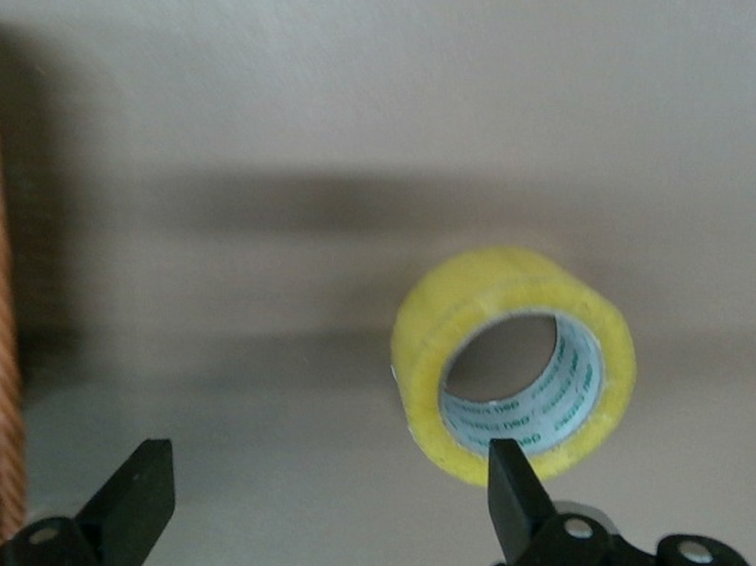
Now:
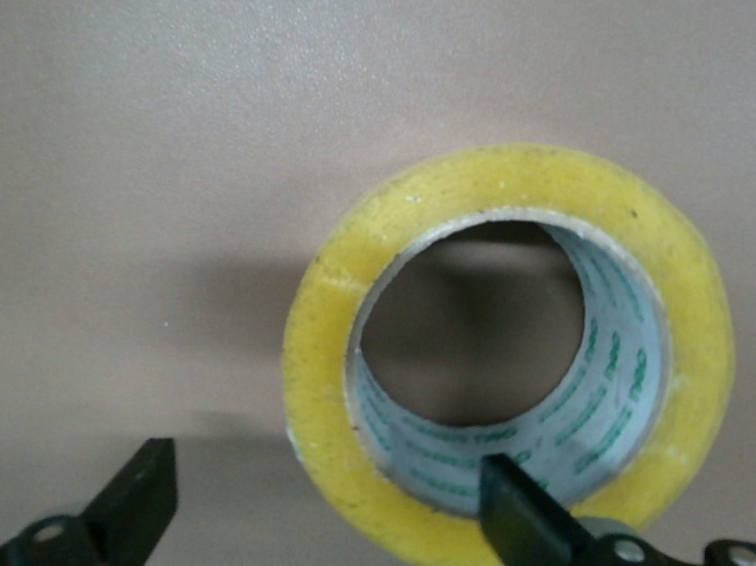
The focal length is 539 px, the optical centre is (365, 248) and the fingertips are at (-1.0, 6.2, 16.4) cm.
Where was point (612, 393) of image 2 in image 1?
[574, 385]
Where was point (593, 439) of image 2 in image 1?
[564, 410]
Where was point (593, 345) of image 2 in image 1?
[562, 353]
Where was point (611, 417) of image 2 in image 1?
[573, 398]
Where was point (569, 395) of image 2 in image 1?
[549, 381]
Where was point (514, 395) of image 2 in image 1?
[516, 379]
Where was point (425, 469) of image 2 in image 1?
[475, 435]
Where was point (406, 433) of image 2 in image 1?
[461, 414]
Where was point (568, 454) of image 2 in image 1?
[550, 418]
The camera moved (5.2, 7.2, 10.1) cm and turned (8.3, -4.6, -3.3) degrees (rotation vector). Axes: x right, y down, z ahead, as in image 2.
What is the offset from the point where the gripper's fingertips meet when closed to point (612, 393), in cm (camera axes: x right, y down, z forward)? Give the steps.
Match in image 1: (574, 385)
Lens distortion: small
Without the rotation = (574, 385) rotated by (-8.3, 4.6, 3.3) degrees = (627, 493)
Parallax in y = 493 - 393 = 100 px
Pixels from centre = 493 - 248 = 245 px
Depth = (focal length * move down - pixels from centre * move ahead) / parallax = (539 * 7.2 - 245 * 10.1) / 100 = (3880.8 - 2474.5) / 100 = 1406.3 / 100 = 14.1 cm
Right of the camera = (x - centre x) * depth / focal length = (612 - 365) * 14.1 / 539 = 6.5 cm
Down from the camera = (y - centre y) * depth / focal length = (393 - 248) * 14.1 / 539 = 3.8 cm
Offset = (right, down, depth) - fingertips = (6.5, 3.8, 14.1) - (-1.0, 6.2, 16.4) = (7.5, -2.4, -2.3) cm
Would the fingertips close on that exact spot? no
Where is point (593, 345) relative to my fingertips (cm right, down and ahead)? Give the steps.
Match in image 1: (562, 353)
Lens distortion: small
Without the rotation = (562, 353) rotated by (-8.3, 4.6, 3.3) degrees = (613, 456)
Parallax in y = 456 - 345 = 111 px
Pixels from centre = 456 - 248 = 208 px
Depth = (focal length * move down - pixels from centre * move ahead) / parallax = (539 * 7.2 - 208 * 10.1) / 111 = (3880.8 - 2100.8) / 111 = 1780 / 111 = 16.0 cm
Right of the camera = (x - centre x) * depth / focal length = (593 - 365) * 16.0 / 539 = 6.8 cm
Down from the camera = (y - centre y) * depth / focal length = (345 - 248) * 16.0 / 539 = 2.9 cm
Offset = (right, down, depth) - fingertips = (6.8, 2.9, 16.0) - (-1.0, 6.2, 16.4) = (7.8, -3.3, -0.4) cm
Would the fingertips close on that exact spot? no
